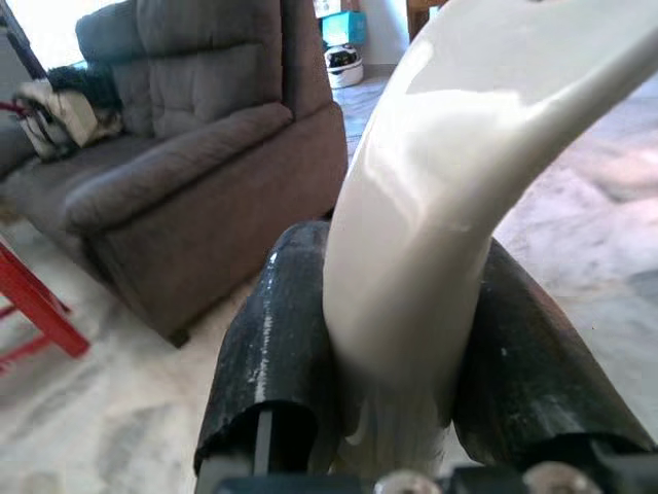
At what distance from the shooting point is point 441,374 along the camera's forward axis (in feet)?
0.209

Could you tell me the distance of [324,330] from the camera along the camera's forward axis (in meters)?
0.064

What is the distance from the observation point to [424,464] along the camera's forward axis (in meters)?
0.071

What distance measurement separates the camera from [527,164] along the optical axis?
2.80 inches

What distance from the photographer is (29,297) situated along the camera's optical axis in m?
1.204

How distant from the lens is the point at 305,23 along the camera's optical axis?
49.54 inches

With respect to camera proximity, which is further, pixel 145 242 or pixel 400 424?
pixel 145 242

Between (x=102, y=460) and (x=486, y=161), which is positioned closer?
(x=486, y=161)

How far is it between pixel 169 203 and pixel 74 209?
0.201 metres

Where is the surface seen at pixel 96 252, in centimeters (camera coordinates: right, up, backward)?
(-58.4, -2.8, -104.4)

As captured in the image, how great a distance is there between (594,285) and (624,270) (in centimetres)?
10.1

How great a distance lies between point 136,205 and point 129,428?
0.577m

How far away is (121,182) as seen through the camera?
0.972 metres

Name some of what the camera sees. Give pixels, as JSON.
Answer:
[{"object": "curved white grip", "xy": [442, 153]}]

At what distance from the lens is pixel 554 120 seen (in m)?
0.066

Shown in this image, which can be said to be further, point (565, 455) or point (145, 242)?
point (145, 242)

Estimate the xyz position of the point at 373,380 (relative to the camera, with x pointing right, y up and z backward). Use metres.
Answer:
(0.007, -0.021, -0.062)

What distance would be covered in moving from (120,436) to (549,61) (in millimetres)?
1255
